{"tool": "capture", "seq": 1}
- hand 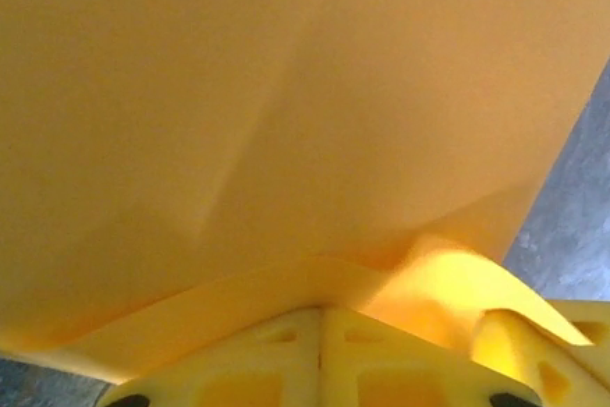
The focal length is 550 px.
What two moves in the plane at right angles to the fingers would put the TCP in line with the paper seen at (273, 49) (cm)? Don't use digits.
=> Left: zero centimetres, then up: five centimetres.
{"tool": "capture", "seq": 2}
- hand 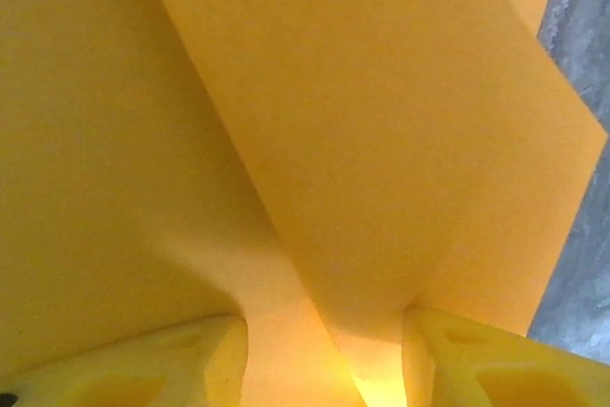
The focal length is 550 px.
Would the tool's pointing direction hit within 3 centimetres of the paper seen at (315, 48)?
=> No.
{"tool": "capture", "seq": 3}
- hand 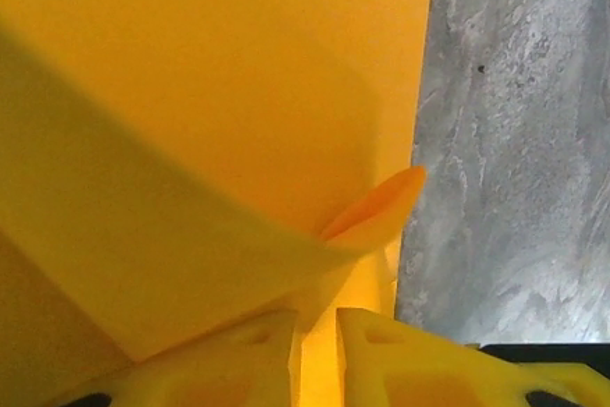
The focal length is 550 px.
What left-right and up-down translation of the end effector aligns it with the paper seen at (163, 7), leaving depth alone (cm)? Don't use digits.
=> Left: two centimetres, then up: six centimetres.
